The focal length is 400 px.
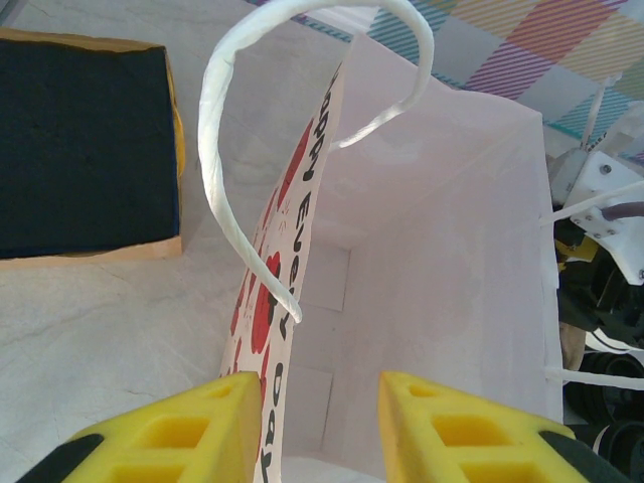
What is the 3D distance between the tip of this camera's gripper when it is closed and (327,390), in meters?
0.319

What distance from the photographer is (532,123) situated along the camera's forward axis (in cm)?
21.2

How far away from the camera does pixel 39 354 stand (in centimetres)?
32.9

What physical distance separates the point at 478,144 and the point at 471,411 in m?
0.201

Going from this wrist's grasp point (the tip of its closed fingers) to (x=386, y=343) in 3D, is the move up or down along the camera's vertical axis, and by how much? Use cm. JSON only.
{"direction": "down", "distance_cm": 4.4}

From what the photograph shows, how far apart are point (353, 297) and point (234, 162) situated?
7.77 inches

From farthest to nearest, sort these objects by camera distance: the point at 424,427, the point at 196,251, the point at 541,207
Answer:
the point at 196,251 → the point at 541,207 → the point at 424,427

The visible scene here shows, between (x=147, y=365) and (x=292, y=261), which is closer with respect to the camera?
(x=292, y=261)

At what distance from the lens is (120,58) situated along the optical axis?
0.387 metres

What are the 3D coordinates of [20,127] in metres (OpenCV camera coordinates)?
(-0.258, -0.101, 0.341)

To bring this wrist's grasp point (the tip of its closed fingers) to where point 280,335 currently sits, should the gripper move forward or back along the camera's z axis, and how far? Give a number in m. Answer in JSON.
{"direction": "forward", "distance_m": 0.068}

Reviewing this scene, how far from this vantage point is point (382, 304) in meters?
0.333

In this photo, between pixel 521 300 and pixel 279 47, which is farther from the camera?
pixel 279 47

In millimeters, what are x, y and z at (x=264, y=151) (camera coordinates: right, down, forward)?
(-60, -105, 456)

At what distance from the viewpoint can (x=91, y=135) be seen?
1.174 ft

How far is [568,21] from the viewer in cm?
50.0

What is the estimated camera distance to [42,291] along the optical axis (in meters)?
0.344

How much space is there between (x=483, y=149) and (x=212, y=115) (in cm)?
21.1

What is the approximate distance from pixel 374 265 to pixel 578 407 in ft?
1.028

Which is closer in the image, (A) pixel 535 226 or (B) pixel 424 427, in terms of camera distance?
(B) pixel 424 427

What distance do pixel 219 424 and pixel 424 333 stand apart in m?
0.218

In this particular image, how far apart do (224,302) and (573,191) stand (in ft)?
0.989

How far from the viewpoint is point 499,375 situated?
7.52 inches

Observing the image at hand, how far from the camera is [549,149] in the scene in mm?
637

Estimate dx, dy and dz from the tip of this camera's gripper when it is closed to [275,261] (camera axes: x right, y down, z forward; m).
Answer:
(-0.022, -0.026, 0.116)

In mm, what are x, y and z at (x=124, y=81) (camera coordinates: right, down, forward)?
(-187, -158, 382)

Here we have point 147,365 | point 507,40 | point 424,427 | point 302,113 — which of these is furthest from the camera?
point 507,40
